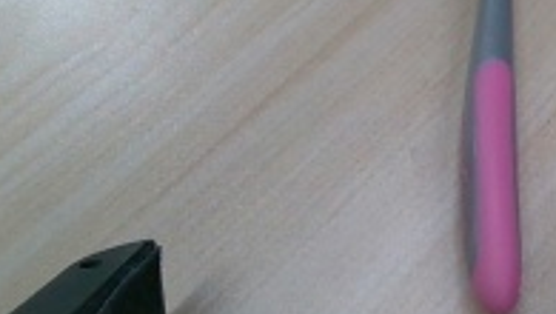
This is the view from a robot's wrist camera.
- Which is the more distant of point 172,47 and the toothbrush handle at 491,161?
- Point 172,47 is the more distant one.
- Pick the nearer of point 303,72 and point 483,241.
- Point 483,241, I think.
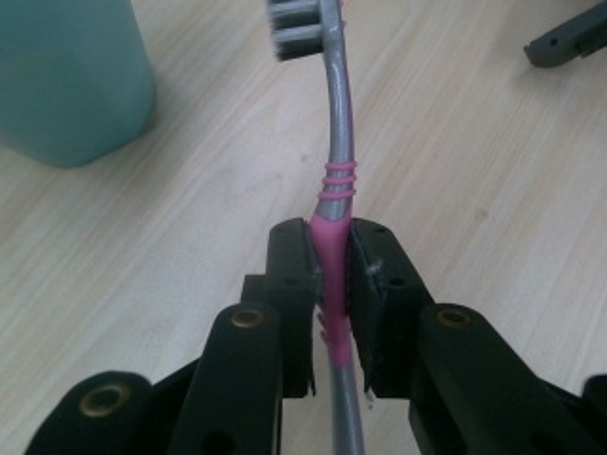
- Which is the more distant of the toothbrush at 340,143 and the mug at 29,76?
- The mug is the more distant one.
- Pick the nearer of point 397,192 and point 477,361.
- Point 477,361, I think.
